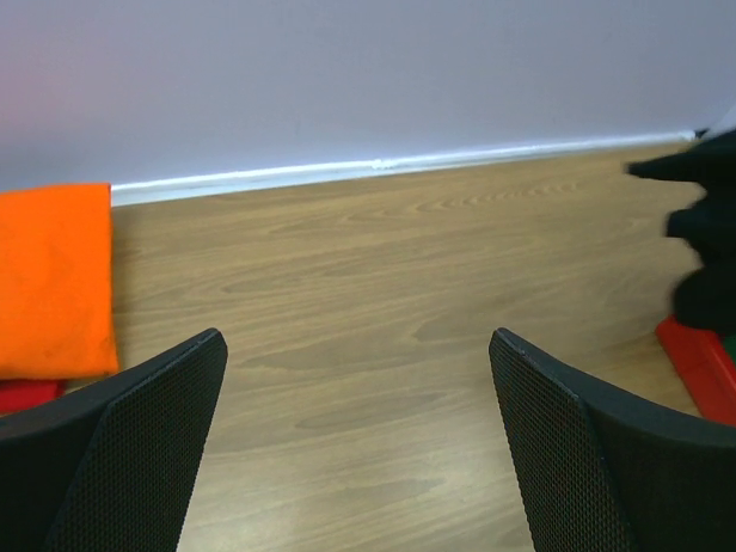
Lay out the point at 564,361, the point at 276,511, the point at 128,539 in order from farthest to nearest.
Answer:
the point at 564,361 > the point at 276,511 > the point at 128,539

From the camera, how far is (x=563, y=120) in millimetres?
667

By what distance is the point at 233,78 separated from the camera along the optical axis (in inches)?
19.85

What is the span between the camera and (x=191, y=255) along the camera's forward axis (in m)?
0.548

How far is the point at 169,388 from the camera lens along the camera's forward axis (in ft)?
0.364

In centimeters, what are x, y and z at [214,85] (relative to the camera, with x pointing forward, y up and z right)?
(50.6, 20.6, -16.5)

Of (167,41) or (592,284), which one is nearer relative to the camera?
(167,41)

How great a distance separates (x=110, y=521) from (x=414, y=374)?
42.4cm

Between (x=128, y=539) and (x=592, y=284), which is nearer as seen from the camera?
(x=128, y=539)

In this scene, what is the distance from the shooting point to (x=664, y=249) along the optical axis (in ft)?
2.011

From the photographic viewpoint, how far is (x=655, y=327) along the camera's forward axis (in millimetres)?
549

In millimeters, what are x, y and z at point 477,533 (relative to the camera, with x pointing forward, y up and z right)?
(422, -236, 100)

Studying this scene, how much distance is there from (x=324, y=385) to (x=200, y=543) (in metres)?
0.175

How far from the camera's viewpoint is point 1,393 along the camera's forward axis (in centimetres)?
43.1

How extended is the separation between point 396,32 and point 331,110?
11.8cm

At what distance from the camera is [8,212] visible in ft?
1.583

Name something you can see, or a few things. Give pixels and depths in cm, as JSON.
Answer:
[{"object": "orange t-shirt", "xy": [49, 276], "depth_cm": 45.8}]

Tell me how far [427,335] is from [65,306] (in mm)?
367
